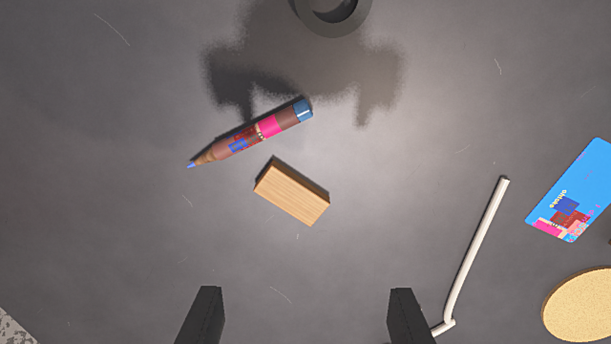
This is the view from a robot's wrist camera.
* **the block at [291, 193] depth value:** 27.3 centimeters
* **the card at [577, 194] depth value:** 28.4 centimeters
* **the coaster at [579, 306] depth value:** 32.9 centimeters
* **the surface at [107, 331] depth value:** 35.8 centimeters
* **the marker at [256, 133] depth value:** 25.3 centimeters
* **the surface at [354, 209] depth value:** 29.4 centimeters
